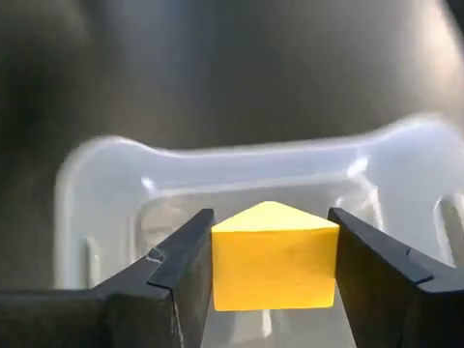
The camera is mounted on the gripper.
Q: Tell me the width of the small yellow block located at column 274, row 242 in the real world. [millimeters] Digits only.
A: 35
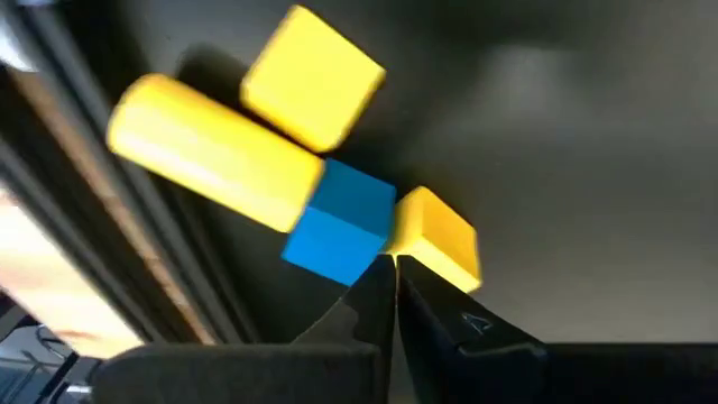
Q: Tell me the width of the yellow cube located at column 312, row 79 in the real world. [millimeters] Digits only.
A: 32
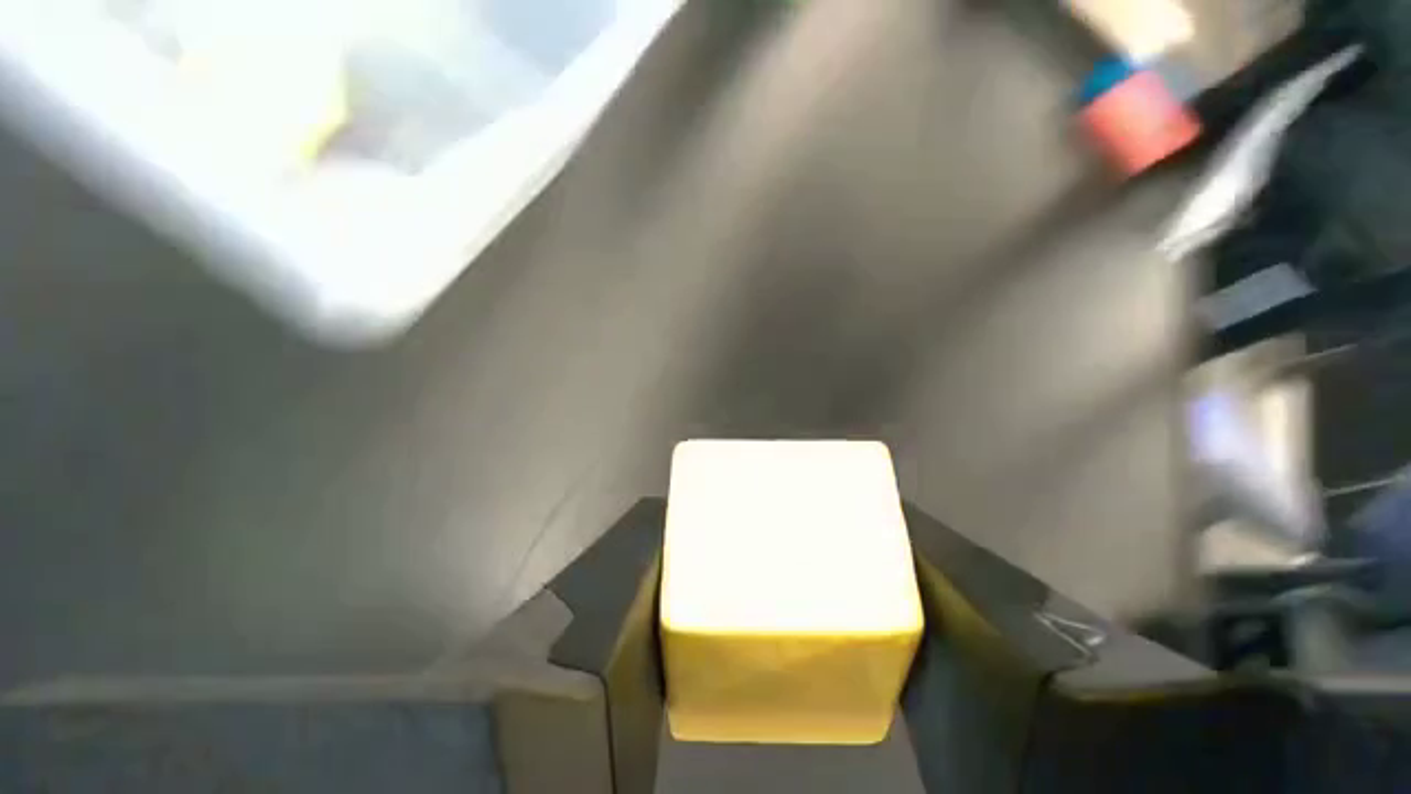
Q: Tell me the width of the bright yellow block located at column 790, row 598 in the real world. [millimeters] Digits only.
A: 28
